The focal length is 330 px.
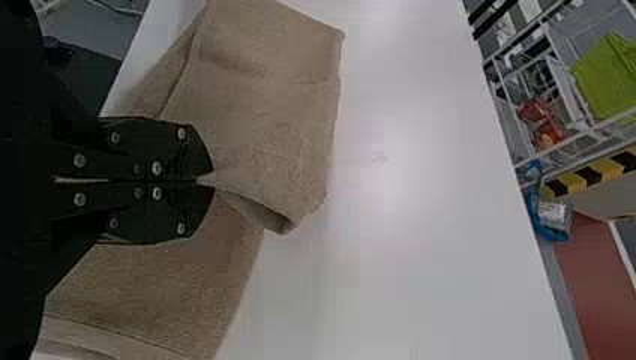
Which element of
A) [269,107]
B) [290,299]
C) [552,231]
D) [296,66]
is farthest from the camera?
[552,231]

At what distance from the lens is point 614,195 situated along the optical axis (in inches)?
81.50

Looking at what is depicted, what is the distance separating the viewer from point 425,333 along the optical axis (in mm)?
343

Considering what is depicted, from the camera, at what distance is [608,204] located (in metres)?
2.19

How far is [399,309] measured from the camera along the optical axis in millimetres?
341

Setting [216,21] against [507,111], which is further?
[507,111]

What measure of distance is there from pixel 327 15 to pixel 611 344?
2484mm

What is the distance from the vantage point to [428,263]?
387 mm

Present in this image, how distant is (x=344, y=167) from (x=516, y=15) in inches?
173.28

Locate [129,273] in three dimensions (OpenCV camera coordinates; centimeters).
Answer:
(-14.3, 7.0, 23.9)

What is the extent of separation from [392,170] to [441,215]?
0.09 metres

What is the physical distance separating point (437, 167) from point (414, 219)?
107mm

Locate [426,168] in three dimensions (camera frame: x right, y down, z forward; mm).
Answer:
(147, -14, 460)

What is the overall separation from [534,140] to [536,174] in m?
0.17

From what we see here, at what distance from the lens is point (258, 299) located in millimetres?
281

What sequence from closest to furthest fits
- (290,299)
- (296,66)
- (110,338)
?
(110,338) → (290,299) → (296,66)

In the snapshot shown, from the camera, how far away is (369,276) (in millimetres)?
342

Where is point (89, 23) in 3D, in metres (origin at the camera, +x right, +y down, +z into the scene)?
(-0.808, -0.538, 1.116)

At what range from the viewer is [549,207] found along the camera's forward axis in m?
1.97

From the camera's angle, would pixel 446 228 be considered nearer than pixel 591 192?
Yes

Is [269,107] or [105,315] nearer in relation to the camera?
[105,315]

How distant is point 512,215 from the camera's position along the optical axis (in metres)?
0.51

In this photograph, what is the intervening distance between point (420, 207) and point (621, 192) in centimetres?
239.3
